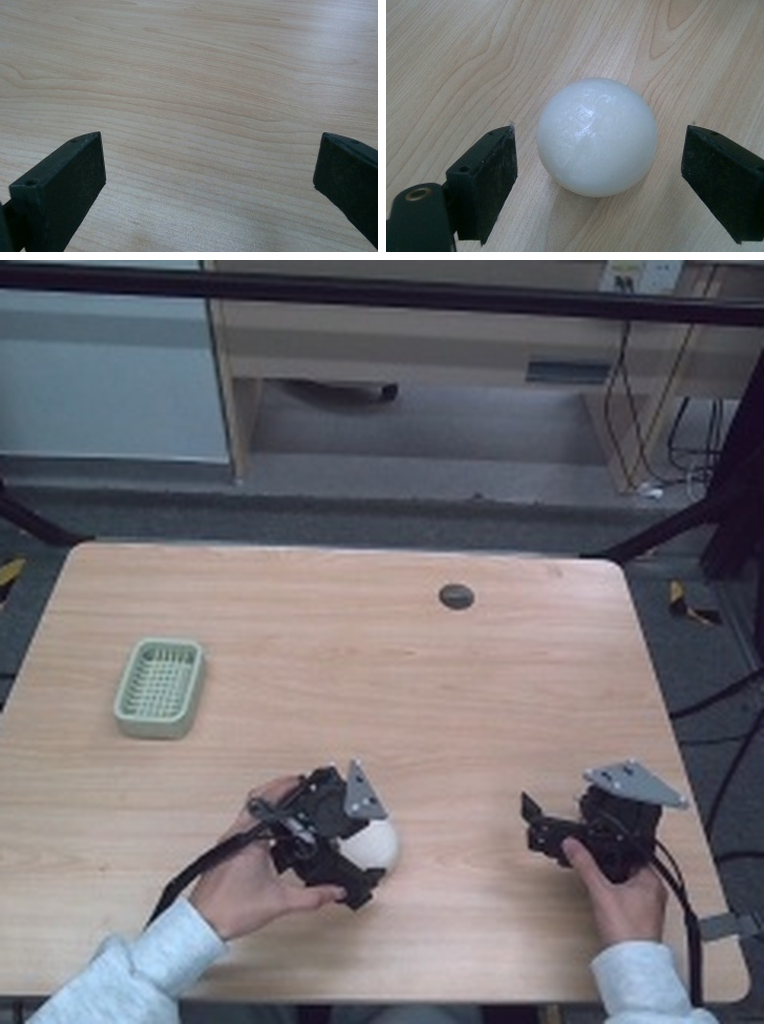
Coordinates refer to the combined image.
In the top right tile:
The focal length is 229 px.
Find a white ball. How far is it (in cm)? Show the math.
Location: (596, 137)
Edges: (536, 137), (656, 137)
Size in the image = 656 - 536 = 120 px
Real size: about 6.3 cm
Distance from the camera = focal length * real size / size in the image = 229 * 6.3 / 120 = 12.0 cm
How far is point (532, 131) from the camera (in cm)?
15.8
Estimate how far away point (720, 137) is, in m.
0.084
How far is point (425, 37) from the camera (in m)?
0.188
